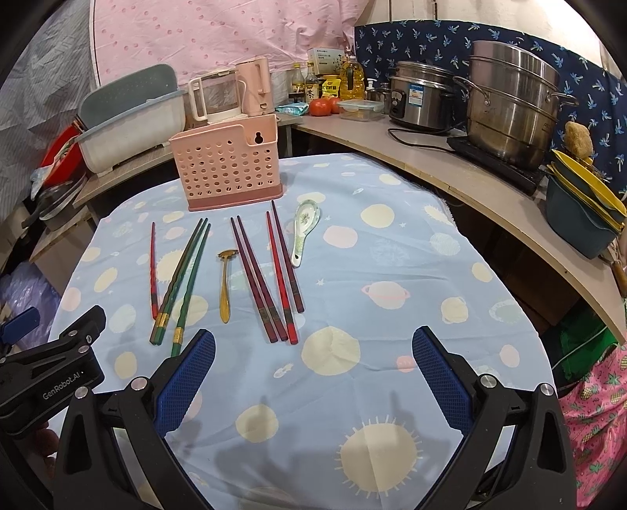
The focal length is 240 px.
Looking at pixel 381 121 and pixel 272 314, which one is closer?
pixel 272 314

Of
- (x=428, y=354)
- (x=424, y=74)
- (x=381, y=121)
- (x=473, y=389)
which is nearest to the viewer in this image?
(x=473, y=389)

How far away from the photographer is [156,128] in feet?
1.834

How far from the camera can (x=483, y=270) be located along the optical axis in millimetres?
279

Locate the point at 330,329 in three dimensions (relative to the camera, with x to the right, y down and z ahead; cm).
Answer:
(1.5, 6.4, 23.0)

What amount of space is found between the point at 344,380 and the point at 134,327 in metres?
0.246

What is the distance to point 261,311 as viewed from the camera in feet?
0.804

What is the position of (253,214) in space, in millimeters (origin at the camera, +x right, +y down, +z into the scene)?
(-102, -81, 387)

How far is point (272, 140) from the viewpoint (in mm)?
389

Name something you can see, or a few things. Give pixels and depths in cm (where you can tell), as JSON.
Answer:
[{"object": "pink perforated utensil holder", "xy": [229, 164], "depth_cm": 36.4}, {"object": "blue dotted tablecloth", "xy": [392, 255], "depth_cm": 30.5}, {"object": "gold spoon", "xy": [225, 282], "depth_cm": 27.2}, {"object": "counter", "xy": [450, 172], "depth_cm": 44.6}, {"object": "white ceramic spoon", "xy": [303, 231], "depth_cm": 34.5}, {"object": "steel steamer pot", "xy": [509, 106]}]

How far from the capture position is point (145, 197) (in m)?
0.484

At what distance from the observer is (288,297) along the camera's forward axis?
0.261 m

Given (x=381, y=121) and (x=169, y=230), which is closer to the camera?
(x=169, y=230)

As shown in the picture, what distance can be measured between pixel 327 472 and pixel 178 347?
7.19 inches

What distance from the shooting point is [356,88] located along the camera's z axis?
0.834 m

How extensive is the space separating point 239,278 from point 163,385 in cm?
22.5

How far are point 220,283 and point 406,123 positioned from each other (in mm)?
798

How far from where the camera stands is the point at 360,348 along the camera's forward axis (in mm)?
213
